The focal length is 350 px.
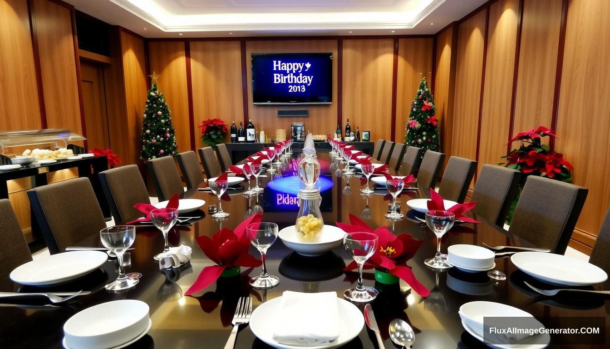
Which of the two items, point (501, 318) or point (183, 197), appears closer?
point (501, 318)

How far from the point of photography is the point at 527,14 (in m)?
3.83

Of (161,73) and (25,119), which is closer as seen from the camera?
(25,119)

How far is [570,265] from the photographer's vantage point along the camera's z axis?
0.96m

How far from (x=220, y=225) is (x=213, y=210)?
238mm

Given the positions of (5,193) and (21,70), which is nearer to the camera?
(5,193)

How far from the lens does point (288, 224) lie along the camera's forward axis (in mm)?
1340

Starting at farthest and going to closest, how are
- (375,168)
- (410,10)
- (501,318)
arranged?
(410,10), (375,168), (501,318)

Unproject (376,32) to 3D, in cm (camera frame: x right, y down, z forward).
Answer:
(121, -242, 596)

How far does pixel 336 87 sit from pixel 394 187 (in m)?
5.17

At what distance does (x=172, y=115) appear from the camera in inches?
254

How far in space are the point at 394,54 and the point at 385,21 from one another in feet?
2.09

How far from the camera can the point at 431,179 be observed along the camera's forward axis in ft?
8.66

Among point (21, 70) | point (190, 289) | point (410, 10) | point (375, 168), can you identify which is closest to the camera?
point (190, 289)

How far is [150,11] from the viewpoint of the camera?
17.6 ft

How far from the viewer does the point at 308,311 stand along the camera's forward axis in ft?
2.24

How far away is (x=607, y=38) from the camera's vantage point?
9.36 feet

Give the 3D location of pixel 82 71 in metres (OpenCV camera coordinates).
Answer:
(-3.21, -1.49, 5.07)

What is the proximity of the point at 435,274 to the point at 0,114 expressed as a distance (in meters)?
4.38

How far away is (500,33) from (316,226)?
4.49 meters

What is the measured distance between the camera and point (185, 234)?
4.25 ft

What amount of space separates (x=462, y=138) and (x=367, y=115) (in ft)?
5.74

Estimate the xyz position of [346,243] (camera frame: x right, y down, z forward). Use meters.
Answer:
(0.09, 0.16, 0.81)
